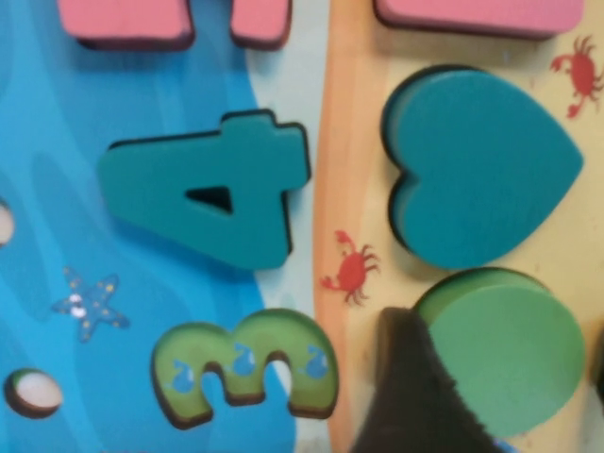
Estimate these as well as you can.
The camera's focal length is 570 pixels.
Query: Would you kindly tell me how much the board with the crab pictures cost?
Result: Sorry, I can't tell its price.
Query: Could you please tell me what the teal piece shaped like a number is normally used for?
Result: It is normally used as a puzzle piece to help children learn numbers.
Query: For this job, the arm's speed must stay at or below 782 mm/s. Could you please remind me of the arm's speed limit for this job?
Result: It is 782 mm/s.
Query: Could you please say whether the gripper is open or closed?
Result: I'm sorry, but I can't tell, as only a dark, blurry part that may be the gripper is visible.
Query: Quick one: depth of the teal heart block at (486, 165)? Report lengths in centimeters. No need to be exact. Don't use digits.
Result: Ten centimetres
